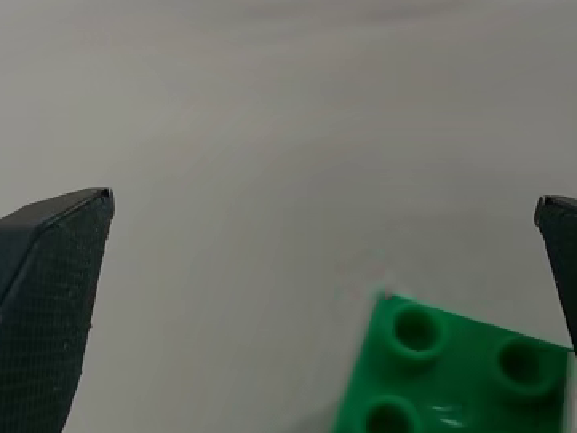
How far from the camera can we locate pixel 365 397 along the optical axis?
0.103m

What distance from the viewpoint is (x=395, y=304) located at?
112 mm

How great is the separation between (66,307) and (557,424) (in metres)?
0.073

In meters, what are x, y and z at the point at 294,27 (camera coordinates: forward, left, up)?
(0.232, -0.002, 0.071)

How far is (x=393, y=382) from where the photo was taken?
10.4 cm

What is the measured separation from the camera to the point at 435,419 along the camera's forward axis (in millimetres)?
99

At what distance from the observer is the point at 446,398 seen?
0.101 metres

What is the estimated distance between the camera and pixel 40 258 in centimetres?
7.3

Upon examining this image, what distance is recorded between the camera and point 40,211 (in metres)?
0.083

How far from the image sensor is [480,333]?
0.108m

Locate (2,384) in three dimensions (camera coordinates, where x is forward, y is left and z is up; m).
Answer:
(0.064, 0.029, -0.017)

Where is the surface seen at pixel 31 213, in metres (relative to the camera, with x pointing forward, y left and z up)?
(0.083, 0.034, 0.000)

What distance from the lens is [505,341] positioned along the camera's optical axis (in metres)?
0.105
